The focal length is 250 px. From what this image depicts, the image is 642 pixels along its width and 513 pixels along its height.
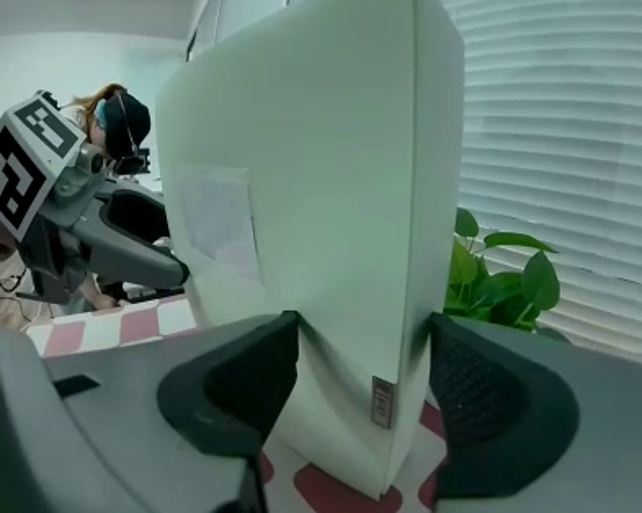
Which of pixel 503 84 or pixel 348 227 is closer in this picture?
pixel 348 227

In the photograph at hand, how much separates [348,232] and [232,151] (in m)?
0.067

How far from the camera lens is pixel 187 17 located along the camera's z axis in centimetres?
225.0

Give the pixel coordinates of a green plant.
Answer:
(497,273)

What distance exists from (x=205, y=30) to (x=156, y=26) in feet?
5.687

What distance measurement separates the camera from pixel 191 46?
2311mm

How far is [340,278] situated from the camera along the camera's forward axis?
92mm

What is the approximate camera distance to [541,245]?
195 millimetres

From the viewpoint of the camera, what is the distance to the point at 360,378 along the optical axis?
0.106 m

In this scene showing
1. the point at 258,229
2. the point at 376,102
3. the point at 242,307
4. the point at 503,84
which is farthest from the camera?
the point at 503,84

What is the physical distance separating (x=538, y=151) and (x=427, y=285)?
296 mm

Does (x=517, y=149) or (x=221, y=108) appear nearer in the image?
(x=221, y=108)

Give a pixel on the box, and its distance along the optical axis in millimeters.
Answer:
(327,185), 80 millimeters

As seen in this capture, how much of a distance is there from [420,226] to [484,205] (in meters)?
0.310

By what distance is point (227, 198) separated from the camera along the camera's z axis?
0.384 ft

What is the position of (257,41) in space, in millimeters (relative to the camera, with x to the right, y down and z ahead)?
(-30, -83, 75)

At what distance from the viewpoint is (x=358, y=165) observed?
0.227 ft

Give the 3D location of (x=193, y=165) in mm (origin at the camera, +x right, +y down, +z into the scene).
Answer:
(-73, -47, 127)

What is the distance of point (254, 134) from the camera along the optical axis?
0.094m

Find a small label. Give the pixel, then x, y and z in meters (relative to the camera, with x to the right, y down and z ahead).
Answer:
[378,401], at (0.023, 0.065, 0.106)
